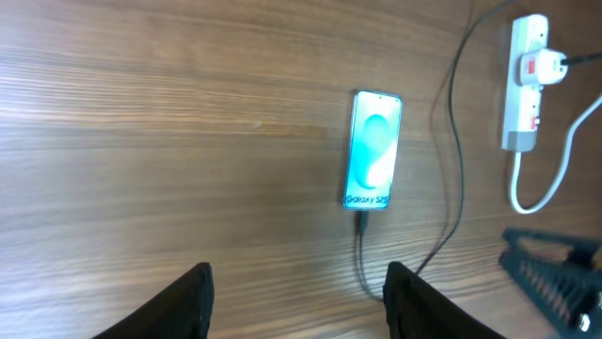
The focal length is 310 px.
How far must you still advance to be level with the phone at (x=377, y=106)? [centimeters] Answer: The approach depth from the fingertips to the phone at (x=377, y=106) is about 30.1 cm.
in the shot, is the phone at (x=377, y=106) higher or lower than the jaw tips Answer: In the shot, the phone at (x=377, y=106) appears higher than the jaw tips.
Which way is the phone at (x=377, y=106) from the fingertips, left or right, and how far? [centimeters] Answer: In the left-right direction, the phone at (x=377, y=106) is displaced from the claw by 9.3 cm to the right.
